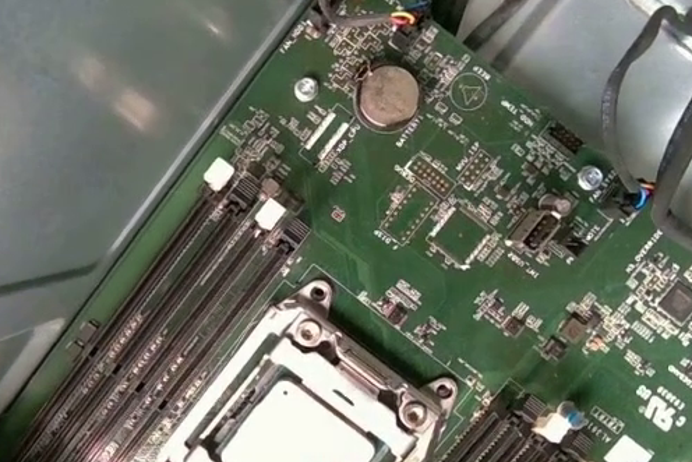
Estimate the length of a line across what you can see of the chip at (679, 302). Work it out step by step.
True size ≈ 1.1 cm
Opposite edges: (669, 315), (691, 289)
Size in pixels = √((691 − 669)² + (315 − 289)²) = 34 px
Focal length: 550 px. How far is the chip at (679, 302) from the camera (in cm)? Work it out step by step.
Distance from the camera = focal length × true size ÷ size in pixels = 550 × 1.1 ÷ 34 = 17.8 cm
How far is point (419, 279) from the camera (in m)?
0.191
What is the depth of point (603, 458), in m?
0.194
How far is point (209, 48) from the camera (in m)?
0.144
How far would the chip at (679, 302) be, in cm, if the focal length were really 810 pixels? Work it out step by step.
Distance from the camera = focal length × true size ÷ size in pixels = 810 × 1.1 ÷ 34 = 26.2 cm
